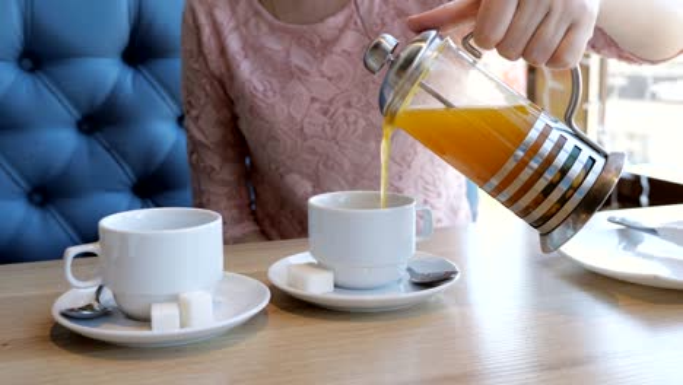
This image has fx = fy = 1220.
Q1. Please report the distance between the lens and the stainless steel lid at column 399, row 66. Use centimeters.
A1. 82.1 centimeters

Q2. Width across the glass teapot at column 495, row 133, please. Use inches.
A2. 4.2 inches

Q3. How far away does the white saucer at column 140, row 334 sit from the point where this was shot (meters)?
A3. 0.781 meters

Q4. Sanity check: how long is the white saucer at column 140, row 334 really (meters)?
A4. 0.144 meters

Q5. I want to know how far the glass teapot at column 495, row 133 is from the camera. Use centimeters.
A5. 85.7 centimeters

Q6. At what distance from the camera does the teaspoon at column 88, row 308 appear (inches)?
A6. 33.0 inches

